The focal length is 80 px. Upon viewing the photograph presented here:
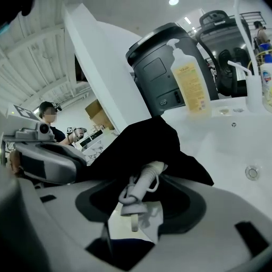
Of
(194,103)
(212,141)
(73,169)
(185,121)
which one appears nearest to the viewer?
(73,169)

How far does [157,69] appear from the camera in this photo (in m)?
0.461

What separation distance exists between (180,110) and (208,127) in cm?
18.2

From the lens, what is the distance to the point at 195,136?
260 millimetres

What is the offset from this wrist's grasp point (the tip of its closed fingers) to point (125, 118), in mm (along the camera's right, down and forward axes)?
(-74, -173, 444)

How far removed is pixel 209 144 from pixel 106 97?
65.0cm

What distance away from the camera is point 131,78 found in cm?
56.1

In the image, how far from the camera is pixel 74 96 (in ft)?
9.006

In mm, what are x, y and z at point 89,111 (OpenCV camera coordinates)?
(-853, -456, 1349)

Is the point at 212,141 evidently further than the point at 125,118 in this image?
No

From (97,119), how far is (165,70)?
1.414 m

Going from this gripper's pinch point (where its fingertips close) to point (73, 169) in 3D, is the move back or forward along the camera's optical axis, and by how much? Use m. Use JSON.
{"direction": "back", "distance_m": 0.046}

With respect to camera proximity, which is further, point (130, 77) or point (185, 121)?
point (130, 77)

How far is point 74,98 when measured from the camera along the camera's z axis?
2872 millimetres

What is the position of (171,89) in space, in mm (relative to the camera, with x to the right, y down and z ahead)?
(248, -331, 492)

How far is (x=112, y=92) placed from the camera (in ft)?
1.605

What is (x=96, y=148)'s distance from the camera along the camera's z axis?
2.376 feet

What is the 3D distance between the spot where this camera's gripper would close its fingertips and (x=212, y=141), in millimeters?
290

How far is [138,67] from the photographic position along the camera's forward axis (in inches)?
20.97

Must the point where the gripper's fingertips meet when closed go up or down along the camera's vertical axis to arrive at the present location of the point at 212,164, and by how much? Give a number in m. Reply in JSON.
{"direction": "down", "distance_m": 0.026}

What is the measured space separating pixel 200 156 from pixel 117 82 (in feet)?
2.056

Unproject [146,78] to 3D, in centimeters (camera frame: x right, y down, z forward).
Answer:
(7.9, -45.8, 55.9)

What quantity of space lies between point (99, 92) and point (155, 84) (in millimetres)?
450

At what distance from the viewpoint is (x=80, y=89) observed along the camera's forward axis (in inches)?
107.78

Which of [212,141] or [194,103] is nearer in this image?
[212,141]

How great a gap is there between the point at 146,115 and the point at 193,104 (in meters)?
0.423

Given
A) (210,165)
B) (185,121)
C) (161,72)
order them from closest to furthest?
(210,165), (185,121), (161,72)
